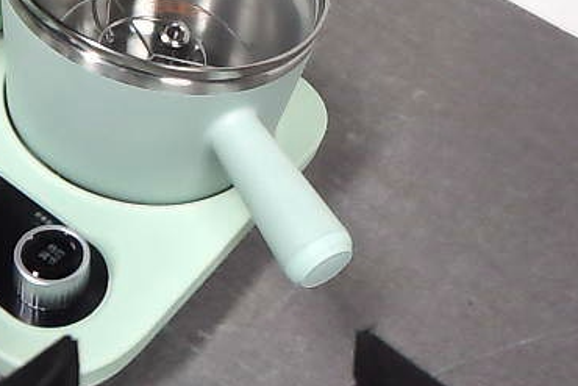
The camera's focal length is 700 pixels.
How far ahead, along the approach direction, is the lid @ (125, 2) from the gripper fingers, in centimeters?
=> Roughly 29.5 cm.
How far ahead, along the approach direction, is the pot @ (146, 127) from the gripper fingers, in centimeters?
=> Roughly 20.2 cm.
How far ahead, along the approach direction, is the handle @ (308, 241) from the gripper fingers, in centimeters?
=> Roughly 15.3 cm.
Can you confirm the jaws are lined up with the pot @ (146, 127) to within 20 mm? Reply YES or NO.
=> NO
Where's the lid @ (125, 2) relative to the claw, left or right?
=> Should be left.
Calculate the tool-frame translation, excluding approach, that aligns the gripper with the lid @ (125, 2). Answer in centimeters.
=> It's 5.0 cm left and 2.7 cm up.
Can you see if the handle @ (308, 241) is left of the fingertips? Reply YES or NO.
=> NO
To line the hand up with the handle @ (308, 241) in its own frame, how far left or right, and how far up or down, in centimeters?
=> Move 3.7 cm right and 5.1 cm down.
